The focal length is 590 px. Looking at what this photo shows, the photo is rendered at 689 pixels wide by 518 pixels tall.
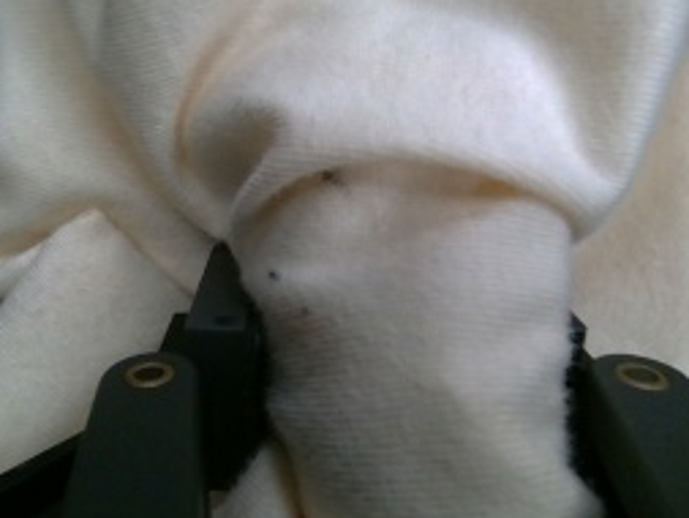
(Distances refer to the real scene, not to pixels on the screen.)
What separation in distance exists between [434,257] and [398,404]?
0.019 meters

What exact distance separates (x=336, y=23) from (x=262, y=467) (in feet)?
0.207

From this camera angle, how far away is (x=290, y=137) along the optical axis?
76 mm

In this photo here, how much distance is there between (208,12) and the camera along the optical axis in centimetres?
8.6

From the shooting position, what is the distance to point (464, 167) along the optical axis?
0.074m

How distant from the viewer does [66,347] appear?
0.300ft

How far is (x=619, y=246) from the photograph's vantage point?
10.3cm

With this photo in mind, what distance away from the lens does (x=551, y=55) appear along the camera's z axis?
8.0cm

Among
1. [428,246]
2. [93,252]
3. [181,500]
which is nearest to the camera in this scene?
[181,500]

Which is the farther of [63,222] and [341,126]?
[63,222]

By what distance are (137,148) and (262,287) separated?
34 mm

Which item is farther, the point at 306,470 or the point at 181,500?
the point at 306,470

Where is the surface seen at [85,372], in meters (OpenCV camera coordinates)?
(-0.042, 0.018, 0.092)

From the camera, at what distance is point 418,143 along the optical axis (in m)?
0.074

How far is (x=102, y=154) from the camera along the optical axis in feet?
0.313

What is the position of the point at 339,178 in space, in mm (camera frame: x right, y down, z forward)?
(-1, -10, 78)

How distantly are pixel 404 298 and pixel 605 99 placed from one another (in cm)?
3.8

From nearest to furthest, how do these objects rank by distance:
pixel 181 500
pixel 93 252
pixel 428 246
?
pixel 181 500
pixel 428 246
pixel 93 252

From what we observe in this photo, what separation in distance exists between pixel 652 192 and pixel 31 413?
10.7cm

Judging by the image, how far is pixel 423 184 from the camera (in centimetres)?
7.6

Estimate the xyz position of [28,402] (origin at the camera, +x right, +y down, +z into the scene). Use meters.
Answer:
(-0.049, 0.022, 0.088)

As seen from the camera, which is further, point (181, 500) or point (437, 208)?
point (437, 208)
